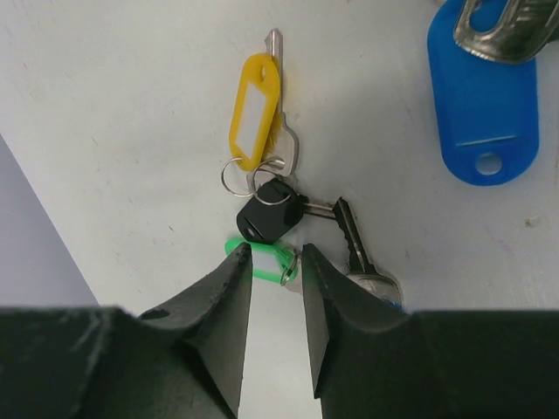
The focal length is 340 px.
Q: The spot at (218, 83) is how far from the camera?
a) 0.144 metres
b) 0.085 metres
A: a)
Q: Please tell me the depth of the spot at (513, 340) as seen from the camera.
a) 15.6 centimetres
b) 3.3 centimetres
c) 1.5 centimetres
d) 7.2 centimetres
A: b)
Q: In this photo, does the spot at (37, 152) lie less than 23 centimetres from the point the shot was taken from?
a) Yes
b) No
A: b)
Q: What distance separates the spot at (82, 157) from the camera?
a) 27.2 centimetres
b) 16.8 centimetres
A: a)
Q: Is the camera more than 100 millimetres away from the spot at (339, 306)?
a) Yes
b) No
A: b)
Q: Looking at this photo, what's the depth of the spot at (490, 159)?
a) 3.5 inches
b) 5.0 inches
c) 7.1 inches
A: a)
